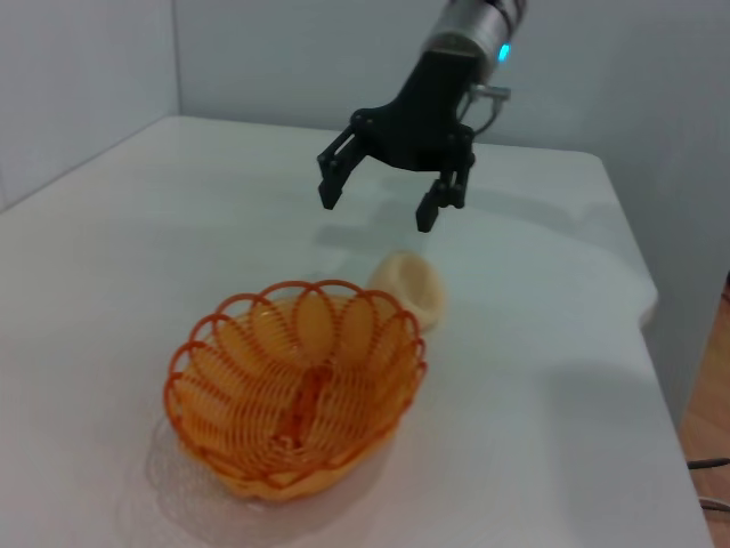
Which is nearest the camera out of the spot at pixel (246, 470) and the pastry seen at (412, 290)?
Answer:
The spot at pixel (246, 470)
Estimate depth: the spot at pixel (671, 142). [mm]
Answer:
About 901 mm
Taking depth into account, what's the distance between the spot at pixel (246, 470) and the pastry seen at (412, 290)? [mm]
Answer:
About 212 mm
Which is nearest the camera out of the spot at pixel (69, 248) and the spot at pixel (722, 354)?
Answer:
The spot at pixel (69, 248)
